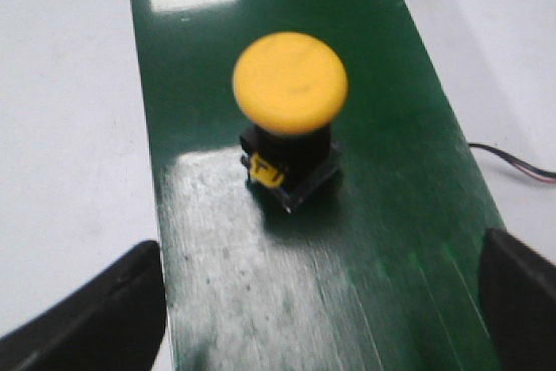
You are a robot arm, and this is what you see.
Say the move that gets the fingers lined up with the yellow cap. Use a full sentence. The in-plane displacement between the gripper axis and the yellow cap amounts to 1.1 centimeters to the left and 3.4 centimeters up.
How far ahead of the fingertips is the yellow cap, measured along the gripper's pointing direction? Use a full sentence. To be level with the yellow cap, the gripper must still advance 4.8 centimeters.
